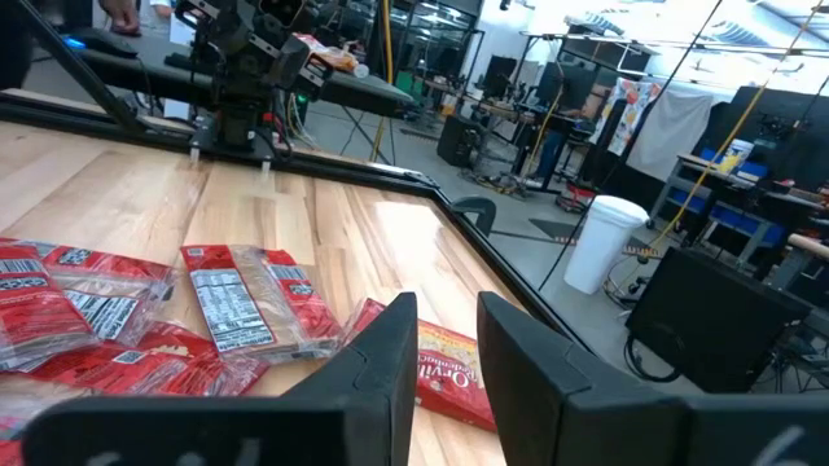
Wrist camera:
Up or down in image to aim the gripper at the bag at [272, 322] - down
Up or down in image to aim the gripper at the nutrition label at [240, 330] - down
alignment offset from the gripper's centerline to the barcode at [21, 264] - 299 mm to the left, 72 mm down
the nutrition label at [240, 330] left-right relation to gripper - left
